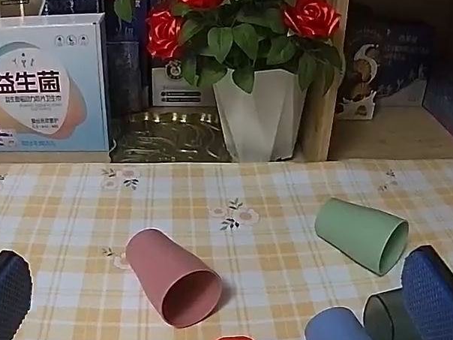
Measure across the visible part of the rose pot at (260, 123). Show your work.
True size ~ 13.0 cm
Opposite edges: (221, 119), (301, 112)
Size in pixels = sqrt((301 - 221)**2 + (119 - 112)**2) = 80 px
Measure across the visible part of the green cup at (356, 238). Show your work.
True size ~ 6.4 cm
Opposite edges: (348, 256), (372, 208)
Size in pixels = sqrt((372 - 348)**2 + (256 - 208)**2) = 54 px
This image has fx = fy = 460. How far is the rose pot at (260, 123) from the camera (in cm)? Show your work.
Depth = focal length * true size / size in pixels = 460 * 13.0 / 80 = 74.8 cm
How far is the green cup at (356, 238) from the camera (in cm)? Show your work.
Depth = focal length * true size / size in pixels = 460 * 6.4 / 54 = 54.5 cm
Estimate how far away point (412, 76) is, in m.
0.998
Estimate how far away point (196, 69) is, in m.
0.652
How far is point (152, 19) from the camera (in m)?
0.655
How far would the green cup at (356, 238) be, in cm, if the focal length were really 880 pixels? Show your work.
Depth = focal length * true size / size in pixels = 880 * 6.4 / 54 = 104.3 cm
